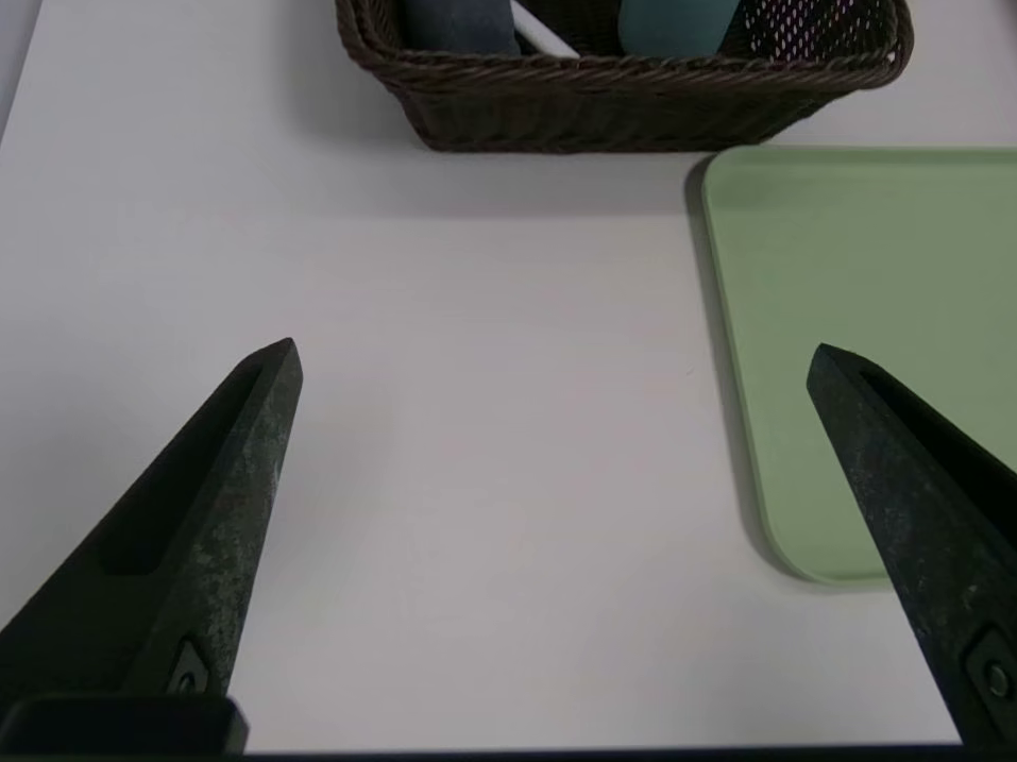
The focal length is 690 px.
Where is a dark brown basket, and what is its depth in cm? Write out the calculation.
Pixel: (572, 115)
Opposite edges: (374, 74), (898, 74)
Span in the image = 898 - 374 = 524 px
True span ≈ 26.4 cm
Depth = focal length × true span / span in the image = 690 × 26.4 / 524 = 34.8 cm
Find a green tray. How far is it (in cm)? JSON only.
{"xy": [982, 266], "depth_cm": 42.0}
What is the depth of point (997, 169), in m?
0.452
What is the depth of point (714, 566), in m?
0.340
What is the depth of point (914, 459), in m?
0.094
